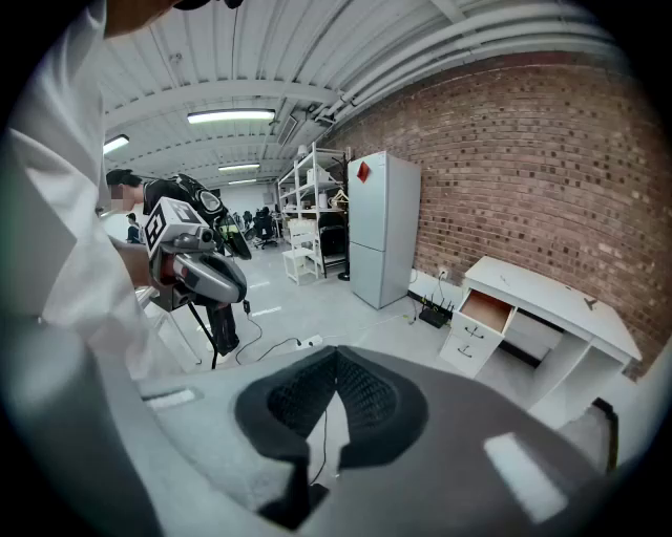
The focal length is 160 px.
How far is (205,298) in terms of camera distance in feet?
0.585

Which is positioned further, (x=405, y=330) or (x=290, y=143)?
(x=290, y=143)

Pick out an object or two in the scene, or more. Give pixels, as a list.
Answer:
- desk (547,300)

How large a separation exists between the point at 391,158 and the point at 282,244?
4241 millimetres

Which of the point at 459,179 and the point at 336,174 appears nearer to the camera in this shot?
the point at 459,179

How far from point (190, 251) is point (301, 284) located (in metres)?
2.296

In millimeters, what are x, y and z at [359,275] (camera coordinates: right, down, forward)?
(263, 102, 1884)

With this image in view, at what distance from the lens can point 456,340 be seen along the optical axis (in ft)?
3.095

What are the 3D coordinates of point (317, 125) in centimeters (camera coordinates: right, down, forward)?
(-37.5, -264.0, 234.9)

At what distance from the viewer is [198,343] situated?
125.3 centimetres

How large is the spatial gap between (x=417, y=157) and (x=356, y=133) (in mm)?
1299

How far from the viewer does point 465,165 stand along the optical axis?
1034 millimetres

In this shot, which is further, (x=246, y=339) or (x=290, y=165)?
(x=290, y=165)

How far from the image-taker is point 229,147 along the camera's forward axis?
10.838 ft

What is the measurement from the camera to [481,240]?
3.643 feet

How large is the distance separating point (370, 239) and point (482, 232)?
1057 millimetres

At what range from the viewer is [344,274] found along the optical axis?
2642 millimetres

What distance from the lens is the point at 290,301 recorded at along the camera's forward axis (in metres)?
2.024
